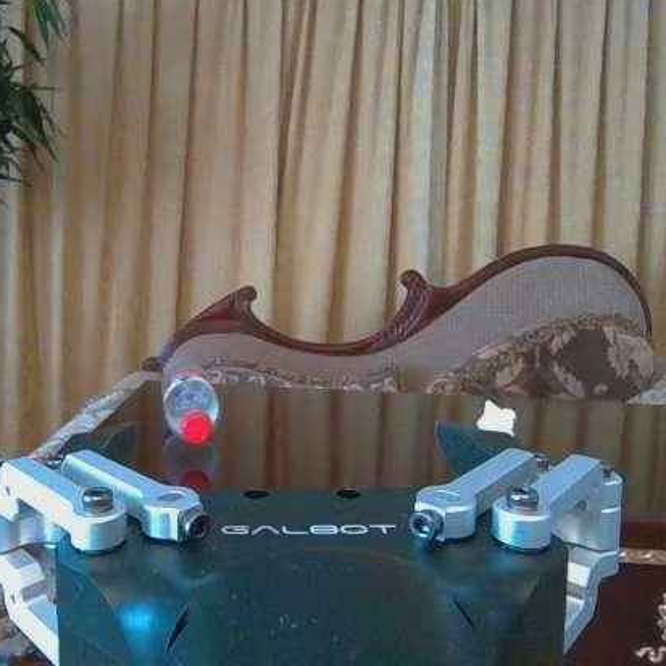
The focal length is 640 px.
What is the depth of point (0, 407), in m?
2.701
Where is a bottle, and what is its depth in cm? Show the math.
Position in the image: (191, 399)
Endpoints: (163, 406), (218, 406)
Size in pixels = 218 - 163 = 55 px
Actual size ≈ 6.2 cm
Depth = focal length · actual size / size in pixels = 640 · 6.2 / 55 = 72.1 cm
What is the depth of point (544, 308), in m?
2.057
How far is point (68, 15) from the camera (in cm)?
262.1
